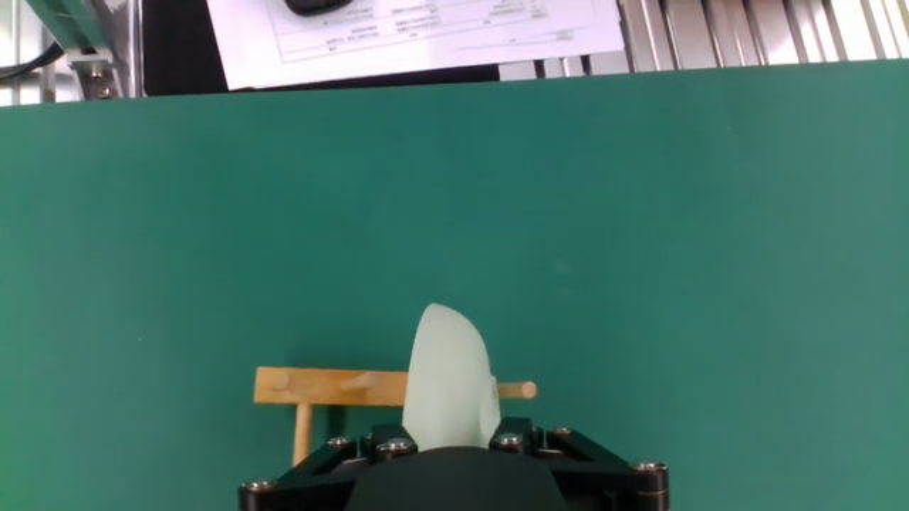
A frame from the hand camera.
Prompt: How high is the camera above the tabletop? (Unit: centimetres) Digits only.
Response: 44.5

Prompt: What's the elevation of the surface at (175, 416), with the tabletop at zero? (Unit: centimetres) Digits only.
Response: 0.0

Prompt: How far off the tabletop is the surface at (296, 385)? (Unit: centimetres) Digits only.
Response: 5.8

